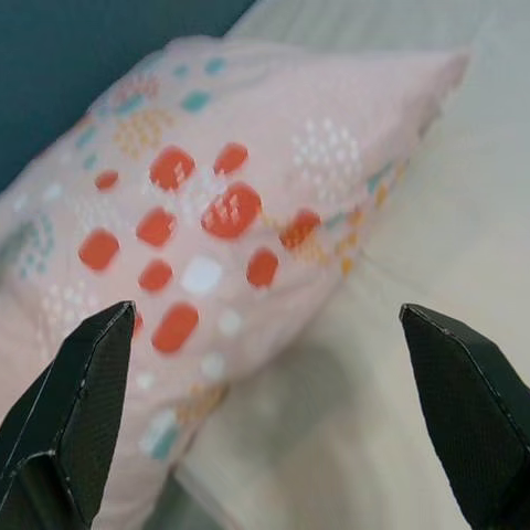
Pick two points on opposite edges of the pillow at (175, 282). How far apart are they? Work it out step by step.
True size ~ 26.2 cm
Endpoints: (31, 163), (268, 359)
Size in the image = sqrt((268 - 31)**2 + (359 - 163)**2) = 308 px
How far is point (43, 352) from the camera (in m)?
0.318
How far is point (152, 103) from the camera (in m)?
0.378
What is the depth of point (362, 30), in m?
0.597
